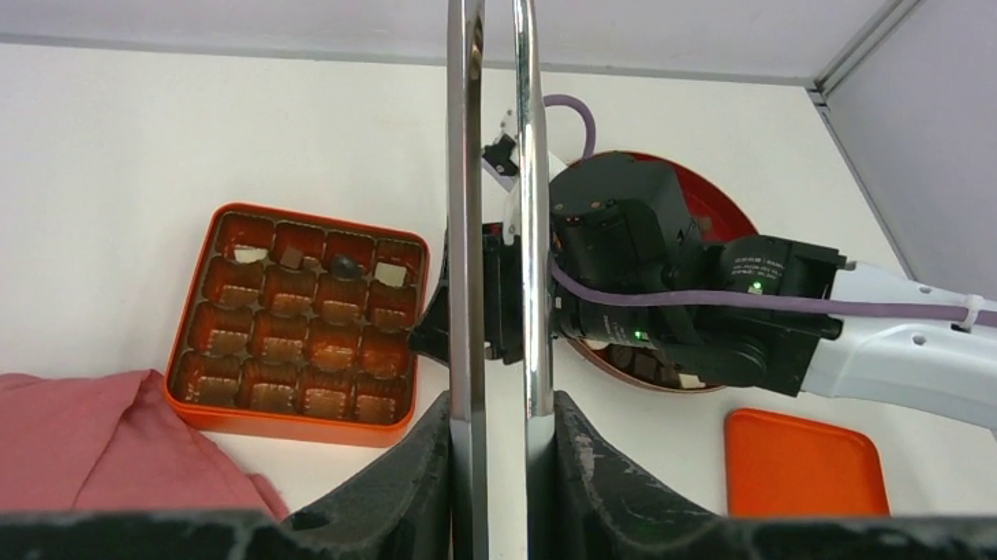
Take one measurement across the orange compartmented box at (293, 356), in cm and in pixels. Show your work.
True size ≈ 19.1 cm
Edge pixels: (284, 437), (310, 216)
Size in pixels = √((310 - 284)² + (437 - 216)²) = 223 px
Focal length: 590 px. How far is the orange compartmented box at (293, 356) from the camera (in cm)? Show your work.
Depth = focal length · true size / size in pixels = 590 · 19.1 / 223 = 50.5 cm
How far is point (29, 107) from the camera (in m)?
0.545
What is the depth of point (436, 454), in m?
0.100
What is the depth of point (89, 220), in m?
0.514
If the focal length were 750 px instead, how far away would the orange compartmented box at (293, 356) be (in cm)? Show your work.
Depth = focal length · true size / size in pixels = 750 · 19.1 / 223 = 64.2 cm
